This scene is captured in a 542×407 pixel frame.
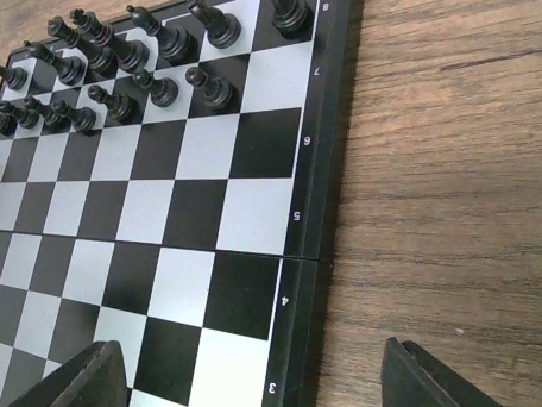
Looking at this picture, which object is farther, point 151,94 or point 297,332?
point 151,94

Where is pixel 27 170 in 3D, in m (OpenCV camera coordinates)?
(-0.156, -0.021, 0.289)

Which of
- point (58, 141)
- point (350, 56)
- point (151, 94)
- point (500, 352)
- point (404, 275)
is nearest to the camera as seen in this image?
point (500, 352)

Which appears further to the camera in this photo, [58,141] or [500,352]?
[58,141]

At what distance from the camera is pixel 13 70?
1.053 feet

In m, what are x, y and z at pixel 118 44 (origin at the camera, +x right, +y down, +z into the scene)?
(-0.082, -0.085, 0.244)

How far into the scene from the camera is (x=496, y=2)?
0.186 metres

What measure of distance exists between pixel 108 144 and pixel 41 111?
0.211 ft

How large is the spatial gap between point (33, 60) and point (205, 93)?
18.6 centimetres

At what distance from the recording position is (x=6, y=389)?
0.241 meters

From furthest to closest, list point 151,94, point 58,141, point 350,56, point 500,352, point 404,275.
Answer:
point 58,141 → point 151,94 → point 350,56 → point 404,275 → point 500,352

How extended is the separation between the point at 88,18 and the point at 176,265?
0.133 m

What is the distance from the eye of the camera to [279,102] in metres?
0.203

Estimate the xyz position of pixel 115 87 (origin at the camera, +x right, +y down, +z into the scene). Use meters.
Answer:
(-0.091, -0.068, 0.265)

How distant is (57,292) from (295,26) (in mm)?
181

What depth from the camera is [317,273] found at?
0.177 meters

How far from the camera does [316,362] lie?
177 millimetres

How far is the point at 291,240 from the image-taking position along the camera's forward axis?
18.3cm

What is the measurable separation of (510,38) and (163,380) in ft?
0.635

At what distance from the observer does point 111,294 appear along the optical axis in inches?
8.74

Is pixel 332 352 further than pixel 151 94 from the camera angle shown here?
No

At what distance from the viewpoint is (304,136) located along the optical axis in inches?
7.59
